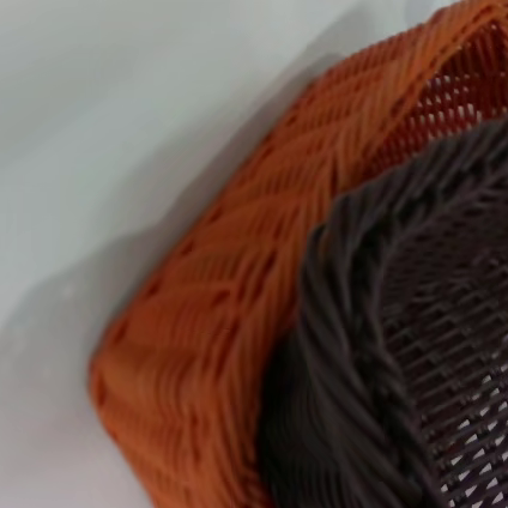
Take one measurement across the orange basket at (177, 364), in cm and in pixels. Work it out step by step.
True size ≈ 24.7 cm
Edges: (148, 491), (445, 8)
Size in the image = √((445 − 148)² + (491 − 8)²) = 567 px
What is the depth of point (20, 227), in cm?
24.0
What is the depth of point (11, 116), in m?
0.23
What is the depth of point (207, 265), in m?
0.26
